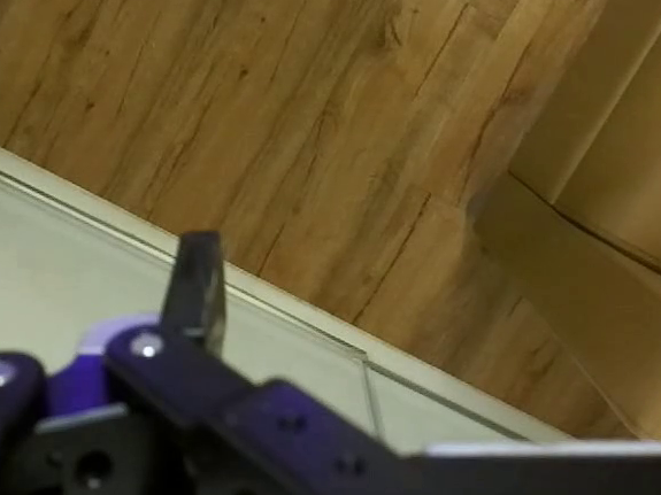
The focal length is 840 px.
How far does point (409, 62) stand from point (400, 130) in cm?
11.0

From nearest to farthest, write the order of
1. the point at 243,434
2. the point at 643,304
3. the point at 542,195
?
the point at 243,434 < the point at 643,304 < the point at 542,195

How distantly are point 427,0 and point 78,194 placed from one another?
0.632 m

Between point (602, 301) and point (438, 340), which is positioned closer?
point (602, 301)

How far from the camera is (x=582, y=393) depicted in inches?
58.50

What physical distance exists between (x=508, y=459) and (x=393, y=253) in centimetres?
132.7

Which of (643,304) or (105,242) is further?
(105,242)

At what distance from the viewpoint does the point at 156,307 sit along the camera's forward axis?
1188 millimetres

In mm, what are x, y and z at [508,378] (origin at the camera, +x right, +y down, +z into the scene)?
(305, 224, 1484)

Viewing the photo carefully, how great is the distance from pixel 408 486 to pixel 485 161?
1.323 m

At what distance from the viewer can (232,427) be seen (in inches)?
3.67

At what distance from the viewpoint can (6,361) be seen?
11.1 cm

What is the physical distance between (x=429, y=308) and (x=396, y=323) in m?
0.062

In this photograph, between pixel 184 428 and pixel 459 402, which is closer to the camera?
pixel 184 428

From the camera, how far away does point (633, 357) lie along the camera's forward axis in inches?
28.91

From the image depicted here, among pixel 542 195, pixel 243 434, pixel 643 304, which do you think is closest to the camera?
pixel 243 434

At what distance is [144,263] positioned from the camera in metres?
1.312

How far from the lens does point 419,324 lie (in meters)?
1.462

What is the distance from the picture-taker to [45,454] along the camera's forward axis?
11.1 cm

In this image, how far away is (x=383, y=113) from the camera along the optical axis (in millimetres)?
1344

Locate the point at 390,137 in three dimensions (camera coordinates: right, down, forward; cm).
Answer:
(9.6, -17.9, 135.9)

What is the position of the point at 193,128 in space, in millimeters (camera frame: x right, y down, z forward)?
(-220, -193, 1338)
